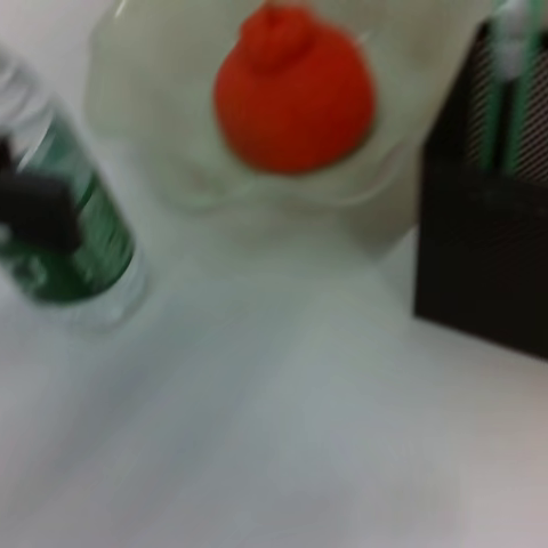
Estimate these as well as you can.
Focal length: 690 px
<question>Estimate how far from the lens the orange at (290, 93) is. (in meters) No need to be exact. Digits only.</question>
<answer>0.33</answer>
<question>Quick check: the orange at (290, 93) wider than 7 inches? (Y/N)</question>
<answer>N</answer>
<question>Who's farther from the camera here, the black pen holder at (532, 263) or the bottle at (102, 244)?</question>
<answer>bottle</answer>
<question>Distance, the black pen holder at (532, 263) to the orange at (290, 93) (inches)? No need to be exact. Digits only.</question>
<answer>6</answer>
